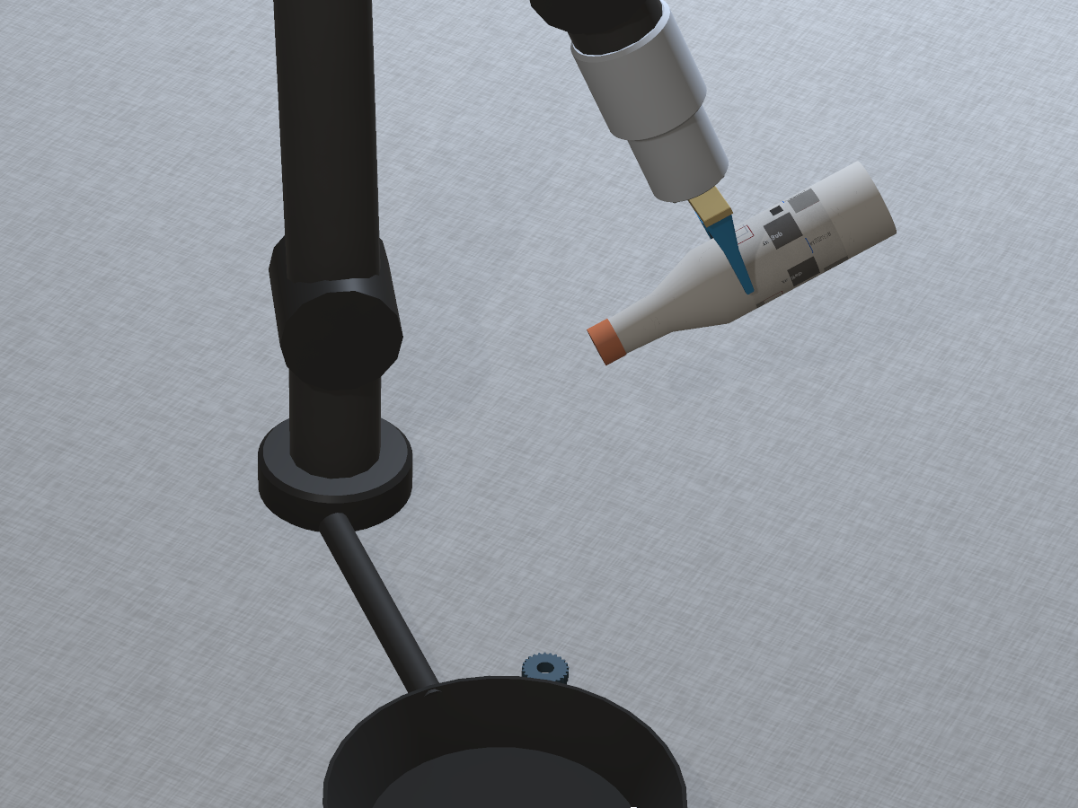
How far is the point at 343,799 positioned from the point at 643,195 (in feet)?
2.639

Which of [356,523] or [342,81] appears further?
[356,523]

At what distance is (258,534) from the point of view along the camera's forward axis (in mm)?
2804

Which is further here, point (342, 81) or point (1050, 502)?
point (1050, 502)

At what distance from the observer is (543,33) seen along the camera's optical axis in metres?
3.381

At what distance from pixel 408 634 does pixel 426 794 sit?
12.1cm

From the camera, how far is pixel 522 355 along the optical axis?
2.993m

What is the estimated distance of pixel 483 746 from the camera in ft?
8.593

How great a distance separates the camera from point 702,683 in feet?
8.813

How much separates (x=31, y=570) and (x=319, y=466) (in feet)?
0.725

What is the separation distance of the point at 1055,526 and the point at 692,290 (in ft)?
1.089

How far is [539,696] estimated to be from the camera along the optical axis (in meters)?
2.615

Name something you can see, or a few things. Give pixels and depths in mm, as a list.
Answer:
- bottle (768, 259): 2755 mm

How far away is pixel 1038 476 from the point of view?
2.889 metres

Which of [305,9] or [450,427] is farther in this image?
[450,427]

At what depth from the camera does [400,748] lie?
2.594 m

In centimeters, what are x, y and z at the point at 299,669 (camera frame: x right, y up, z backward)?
(-16.7, -18.6, -268.5)

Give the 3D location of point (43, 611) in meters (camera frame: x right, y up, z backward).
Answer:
(-0.352, -0.148, -2.727)
